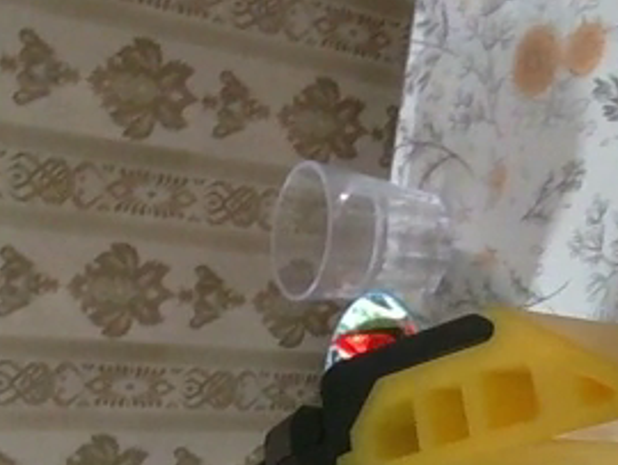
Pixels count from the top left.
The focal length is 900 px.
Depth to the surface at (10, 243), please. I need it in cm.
62.2 centimetres.
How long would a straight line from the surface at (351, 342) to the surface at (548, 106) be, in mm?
184 millimetres.
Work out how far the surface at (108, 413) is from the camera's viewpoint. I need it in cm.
65.9 centimetres.
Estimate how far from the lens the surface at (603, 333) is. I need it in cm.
14.4 centimetres.
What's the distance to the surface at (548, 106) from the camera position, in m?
0.484 metres.
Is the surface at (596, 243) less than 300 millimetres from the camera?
No.
